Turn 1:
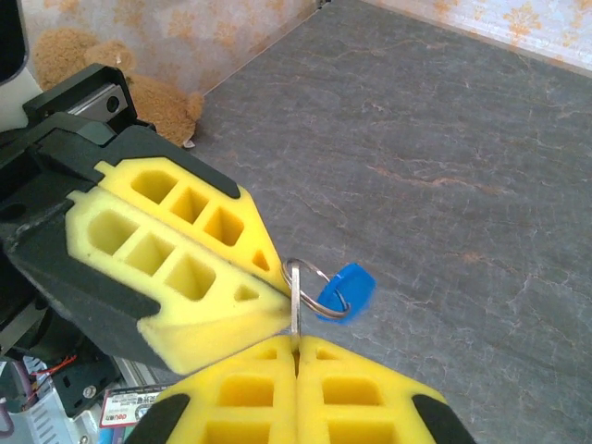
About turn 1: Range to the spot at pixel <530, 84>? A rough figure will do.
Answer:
21 inches
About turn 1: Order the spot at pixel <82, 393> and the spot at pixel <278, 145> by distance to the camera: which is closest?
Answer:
The spot at pixel <82, 393>
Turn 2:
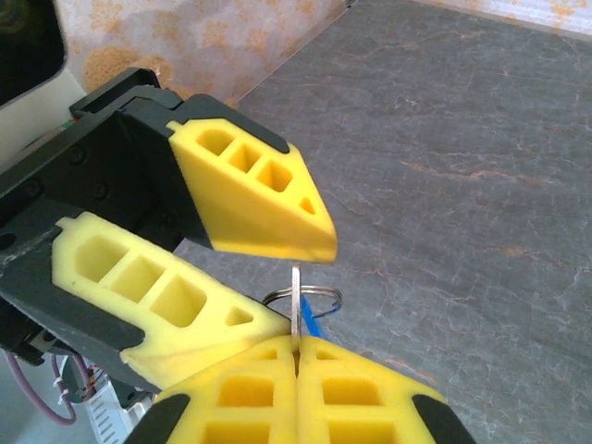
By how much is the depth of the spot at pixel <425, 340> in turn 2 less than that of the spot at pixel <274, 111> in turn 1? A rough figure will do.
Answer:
9 inches
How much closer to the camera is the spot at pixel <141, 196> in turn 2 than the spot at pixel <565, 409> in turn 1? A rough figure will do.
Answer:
7 inches
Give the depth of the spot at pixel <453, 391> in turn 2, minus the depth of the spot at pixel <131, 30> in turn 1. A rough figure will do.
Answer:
-10 inches
